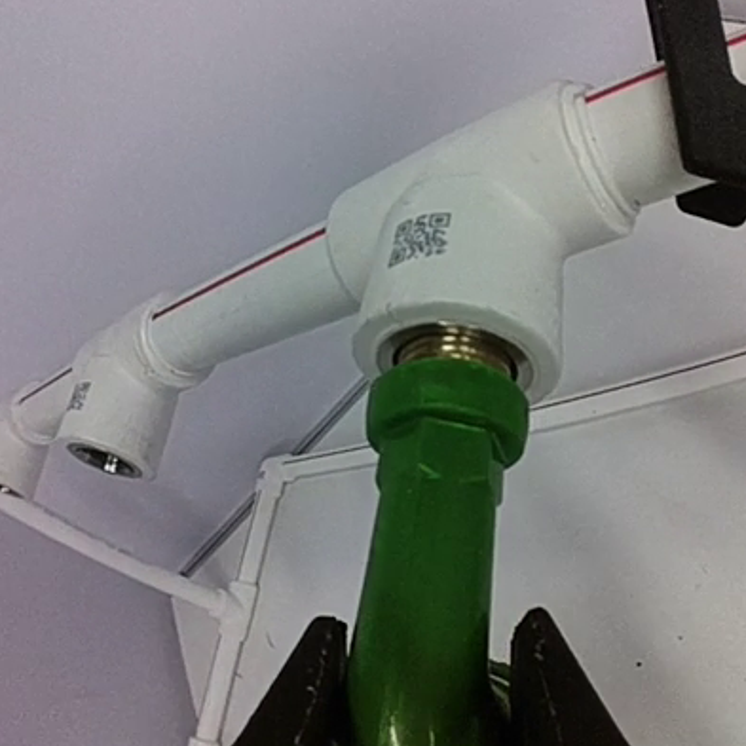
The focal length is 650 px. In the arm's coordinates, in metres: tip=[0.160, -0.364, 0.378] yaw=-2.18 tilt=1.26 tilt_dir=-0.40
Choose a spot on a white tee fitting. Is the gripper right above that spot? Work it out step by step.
White tee fitting: at (460, 272)
Where the gripper would land: (438, 634)
Offset right in the image: about 0.020 m
Offset up in the image: about 0.050 m
Image right, in the arm's axes = (cos(yaw), sin(yaw)) = (cos(-2.18), sin(-2.18)) = (-0.572, -0.820)
Image up, in the arm's axes = (-sin(yaw), cos(yaw)) = (0.820, -0.572)
Move = offset right * image right + offset up * image up = 0.020 * (-0.572, -0.820) + 0.050 * (0.820, -0.572) = (0.030, -0.045) m
Target = tip + move = (0.160, -0.364) + (0.030, -0.045) = (0.190, -0.409) m
Distance to move = sqrt(0.030^2 + (-0.045)^2) = 0.054 m
Lined up (within 0.02 m)? 0.054 >= 0.02, so no
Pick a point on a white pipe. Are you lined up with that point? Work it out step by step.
White pipe: at (243, 291)
Where the gripper would land: (438, 634)
Offset right in the image: about -0.055 m
Offset up in the image: about 0.095 m
Image right, in the arm's axes = (cos(yaw), sin(yaw)) = (cos(-2.18), sin(-2.18)) = (-0.572, -0.820)
Image up, in the arm's axes = (-sin(yaw), cos(yaw)) = (0.820, -0.572)
Move = offset right * image right + offset up * image up = -0.055 * (-0.572, -0.820) + 0.095 * (0.820, -0.572) = (0.109, -0.009) m
Target = tip + move = (0.160, -0.364) + (0.109, -0.009) = (0.269, -0.373) m
Distance to move = sqrt(0.109^2 + (-0.009)^2) = 0.109 m
Lined up (within 0.02 m)? 0.109 >= 0.02, so no
